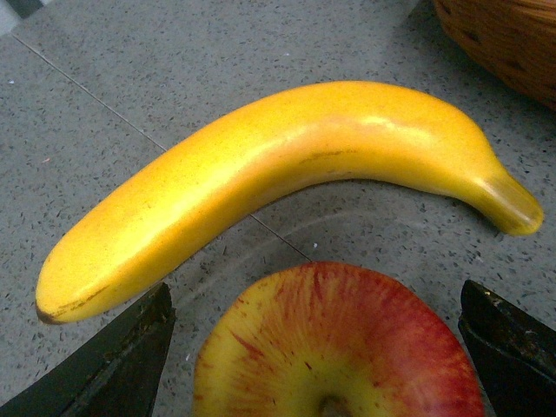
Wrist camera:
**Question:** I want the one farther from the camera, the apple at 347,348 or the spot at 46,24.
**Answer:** spot at 46,24

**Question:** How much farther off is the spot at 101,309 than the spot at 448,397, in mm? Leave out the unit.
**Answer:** 64

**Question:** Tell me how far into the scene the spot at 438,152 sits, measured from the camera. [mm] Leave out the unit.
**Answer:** 130

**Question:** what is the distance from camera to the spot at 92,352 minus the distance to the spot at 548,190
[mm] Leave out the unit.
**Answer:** -82

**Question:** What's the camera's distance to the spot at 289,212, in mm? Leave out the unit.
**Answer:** 160

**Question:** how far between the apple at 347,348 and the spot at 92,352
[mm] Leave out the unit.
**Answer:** 52

